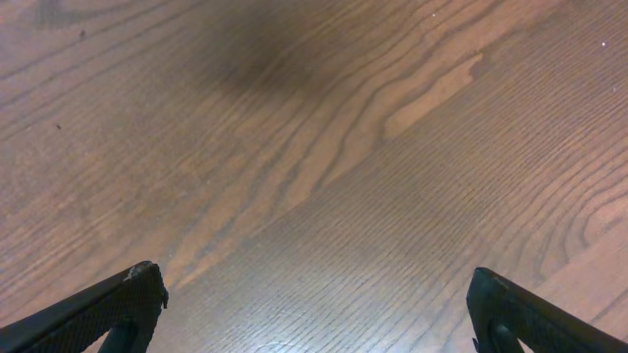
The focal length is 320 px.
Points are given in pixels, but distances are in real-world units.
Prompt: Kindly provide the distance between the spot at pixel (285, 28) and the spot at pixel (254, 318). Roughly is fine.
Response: ~257 mm

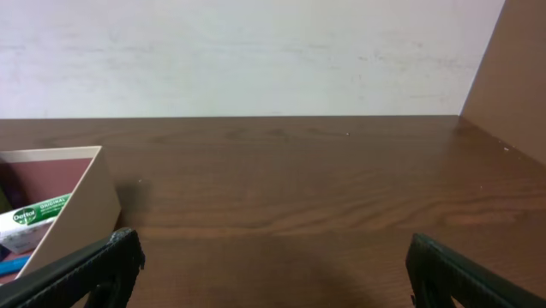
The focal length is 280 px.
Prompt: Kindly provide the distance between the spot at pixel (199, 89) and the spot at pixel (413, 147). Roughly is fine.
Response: ~441 mm

